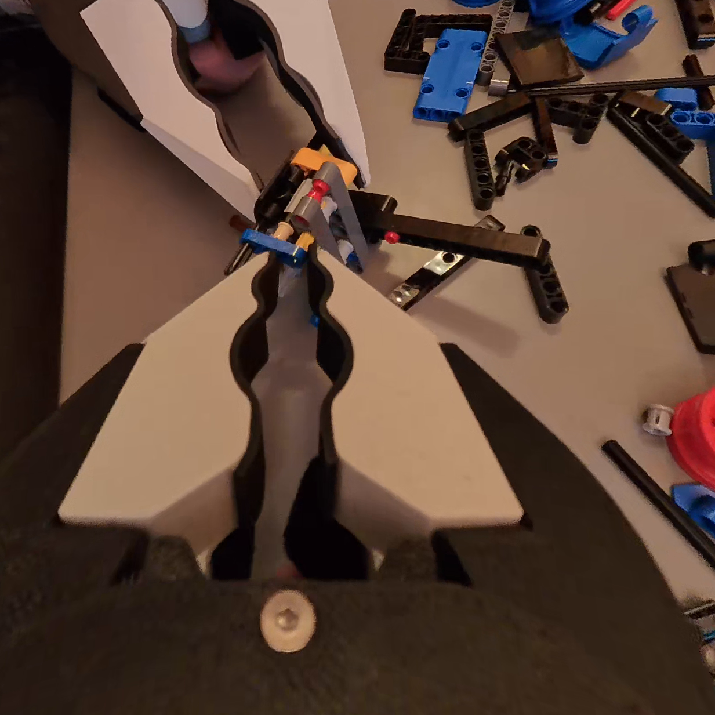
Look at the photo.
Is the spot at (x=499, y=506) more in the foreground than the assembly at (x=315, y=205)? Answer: yes
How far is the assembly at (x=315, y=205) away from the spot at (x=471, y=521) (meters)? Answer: It's about 0.106 meters.
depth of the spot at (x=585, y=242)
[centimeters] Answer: Approximately 19.5 centimeters.
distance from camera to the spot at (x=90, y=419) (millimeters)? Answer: It's roughly 74 millimeters from the lens.
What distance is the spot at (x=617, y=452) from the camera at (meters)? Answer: The depth is 0.166 meters.
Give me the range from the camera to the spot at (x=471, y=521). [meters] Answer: It's roughly 0.070 meters from the lens.
